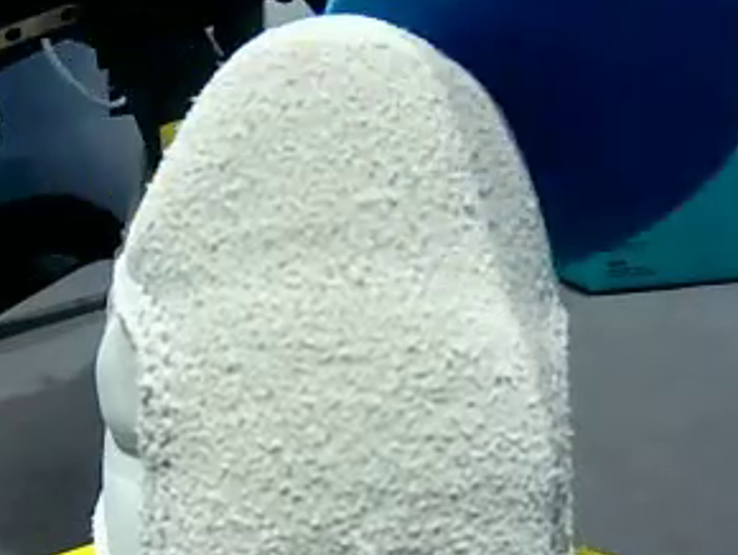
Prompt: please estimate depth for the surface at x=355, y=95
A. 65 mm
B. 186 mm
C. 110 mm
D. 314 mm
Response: A

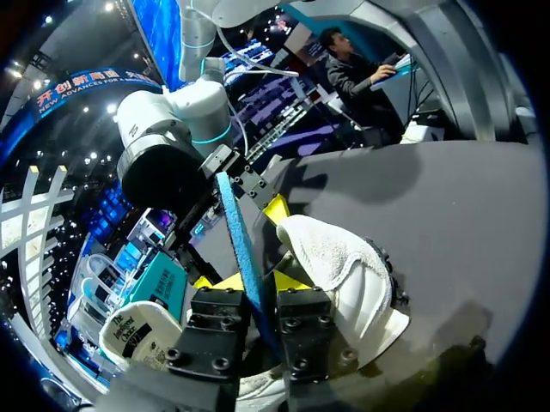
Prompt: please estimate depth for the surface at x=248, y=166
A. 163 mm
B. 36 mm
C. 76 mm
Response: A

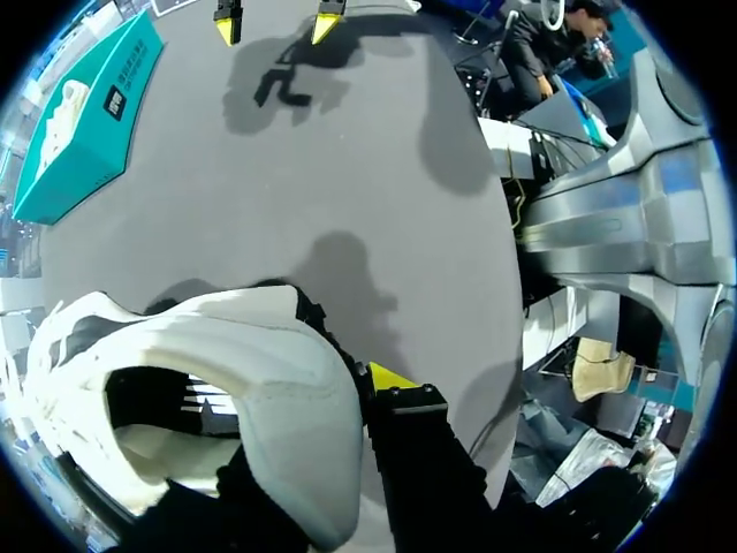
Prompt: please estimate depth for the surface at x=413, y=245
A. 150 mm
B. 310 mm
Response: B

